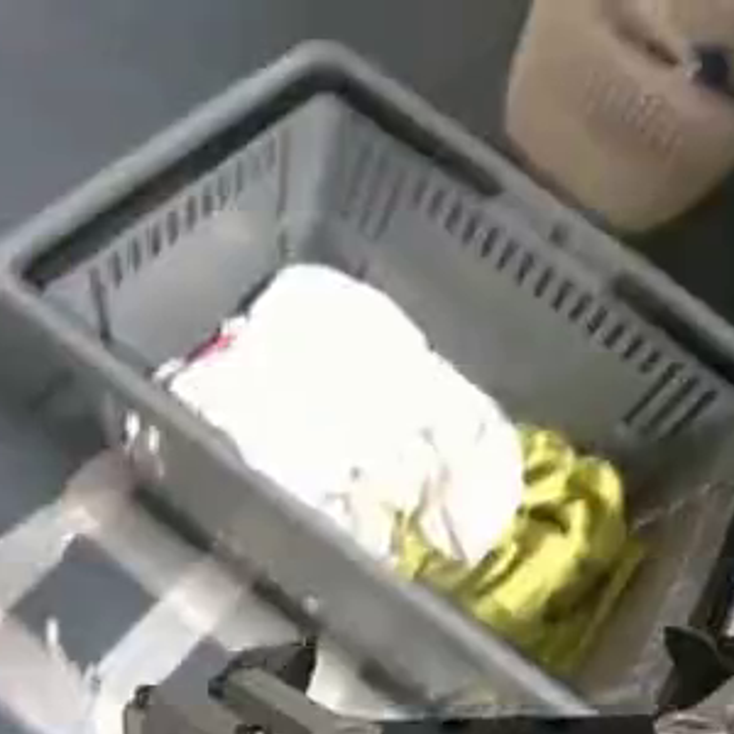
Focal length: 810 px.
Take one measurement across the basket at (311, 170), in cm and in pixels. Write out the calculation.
Physical span ≈ 42.1 cm
Edge pixels: (109, 166), (696, 606)
Apparent span = √((696 − 109)² + (606 − 166)²) = 734 px
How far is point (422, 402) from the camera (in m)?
0.62
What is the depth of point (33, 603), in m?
0.53
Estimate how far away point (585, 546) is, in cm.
56.2
